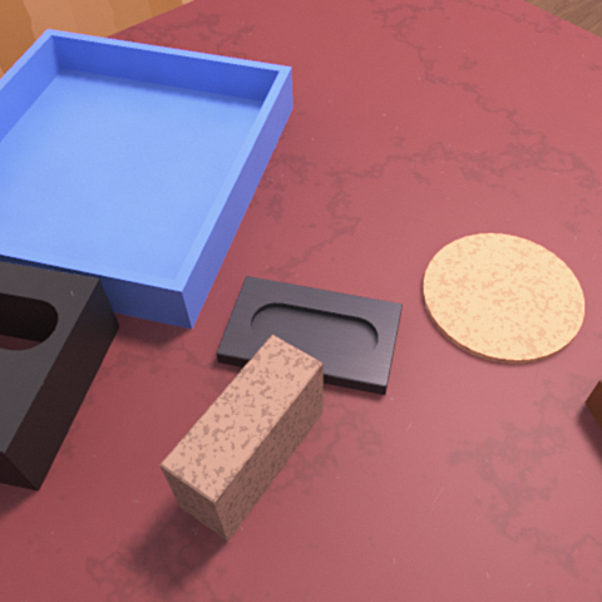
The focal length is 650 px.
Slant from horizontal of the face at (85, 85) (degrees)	0
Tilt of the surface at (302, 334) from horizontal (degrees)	0
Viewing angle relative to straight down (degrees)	37
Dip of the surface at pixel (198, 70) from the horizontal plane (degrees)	90
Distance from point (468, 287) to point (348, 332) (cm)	7.4
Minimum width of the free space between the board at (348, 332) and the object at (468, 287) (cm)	1.4
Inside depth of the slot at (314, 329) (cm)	0.4
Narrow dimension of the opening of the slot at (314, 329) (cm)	2.6
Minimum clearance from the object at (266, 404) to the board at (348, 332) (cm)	0.7
